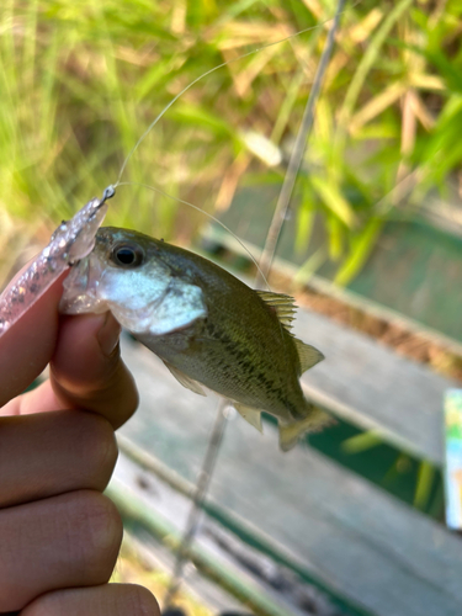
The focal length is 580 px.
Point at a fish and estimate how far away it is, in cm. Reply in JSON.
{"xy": [201, 325], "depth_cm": 14.7}
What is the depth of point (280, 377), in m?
0.165
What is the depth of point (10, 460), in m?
0.150
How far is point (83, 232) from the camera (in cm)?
14.1
